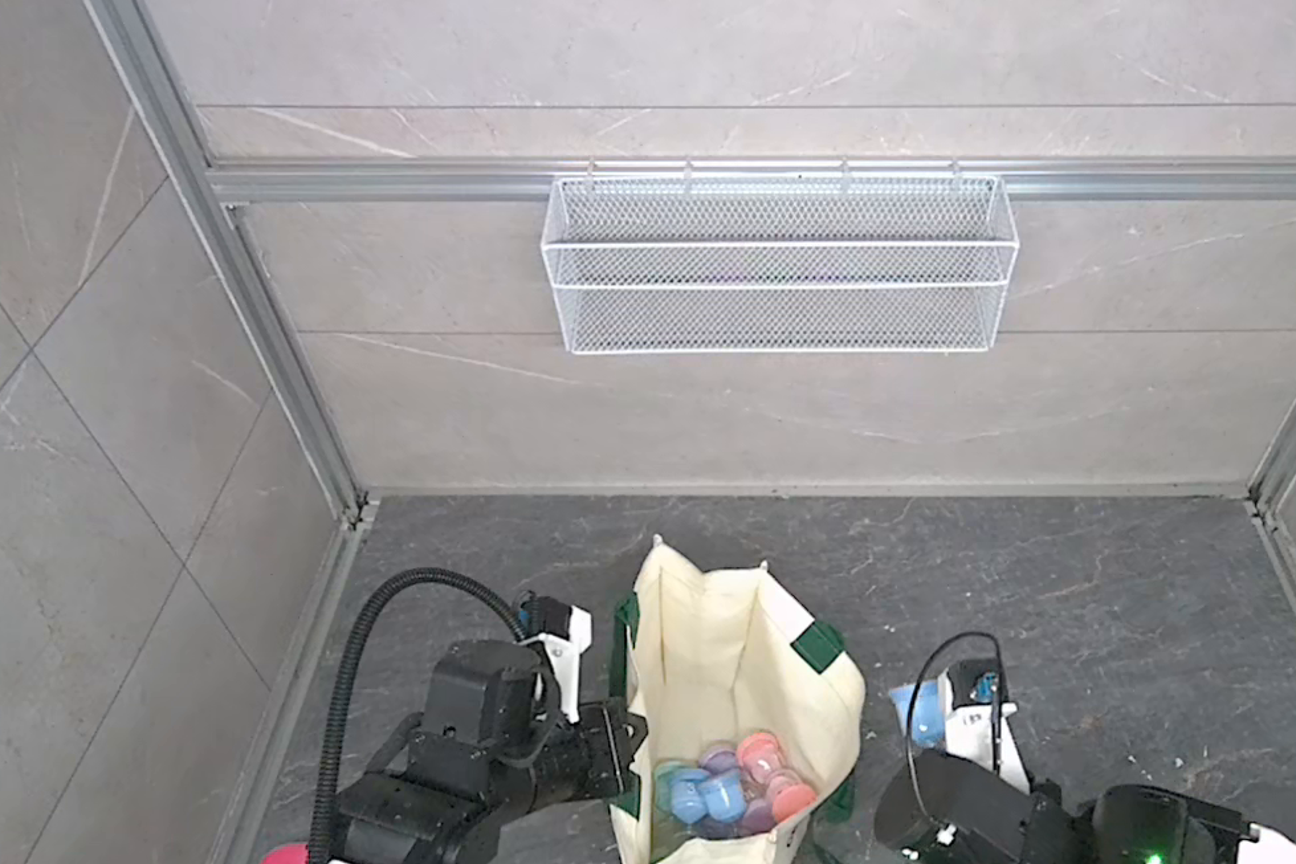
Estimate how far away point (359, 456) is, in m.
1.222
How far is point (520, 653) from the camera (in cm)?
59.9
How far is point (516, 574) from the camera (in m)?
1.157
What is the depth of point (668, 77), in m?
0.875
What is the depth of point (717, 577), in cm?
86.2
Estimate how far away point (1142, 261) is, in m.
1.026
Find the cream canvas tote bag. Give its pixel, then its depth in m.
(721, 652), 0.962 m
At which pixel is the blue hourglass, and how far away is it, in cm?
(725, 795), 86.4 cm
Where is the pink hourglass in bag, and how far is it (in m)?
(762, 757), 0.915 m
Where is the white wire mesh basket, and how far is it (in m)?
(918, 273), 0.903 m
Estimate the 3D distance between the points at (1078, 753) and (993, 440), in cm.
41.9
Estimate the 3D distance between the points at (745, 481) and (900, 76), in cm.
53.0
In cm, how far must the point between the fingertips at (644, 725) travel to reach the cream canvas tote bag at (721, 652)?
19.7
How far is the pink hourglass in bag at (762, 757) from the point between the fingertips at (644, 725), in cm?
17.4
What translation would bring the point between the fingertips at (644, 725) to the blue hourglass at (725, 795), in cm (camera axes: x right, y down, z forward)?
6.2, 7.6, 8.6
